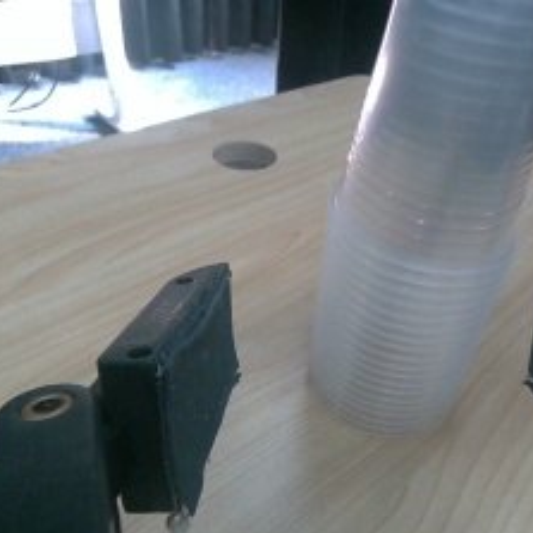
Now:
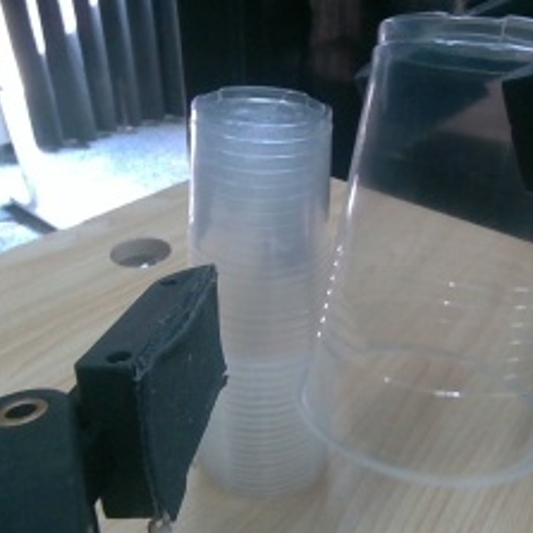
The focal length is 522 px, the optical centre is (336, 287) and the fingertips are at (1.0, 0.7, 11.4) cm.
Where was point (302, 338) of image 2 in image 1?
[477, 246]
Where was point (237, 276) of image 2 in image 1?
[412, 166]
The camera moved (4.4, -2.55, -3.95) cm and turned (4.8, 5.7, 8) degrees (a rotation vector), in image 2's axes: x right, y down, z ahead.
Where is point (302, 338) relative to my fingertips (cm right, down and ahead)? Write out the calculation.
Match in image 1: (477, 246)
Lens distortion: small
Corrected for the turn = (477, 246) rotated by (-4.8, -5.7, -8) degrees = (418, 275)
Disparity in x = 418 - 302 = 116 px
Pixels from centre = 418 - 336 = 82 px
Depth = (focal length · move right - pixels from centre · move ahead) / disparity = (522 · 4.4 - 82 · (-3.95)) / 116 = (2296.8 - (-323.9)) / 116 = 2620.7 / 116 = 22.6 cm
Right of the camera = (x - centre x) · depth / focal length = (302 - 336) · 22.6 / 522 = -1.5 cm
Down from the camera = (y - centre y) · depth / focal length = (338 - 287) · 22.6 / 522 = 2.2 cm
Offset = (right, down, depth) - fingertips = (-1.5, 2.2, 22.6) - (1.0, 0.7, 11.4) = (-2.5, 1.5, 11.2) cm
Between the fingers? no
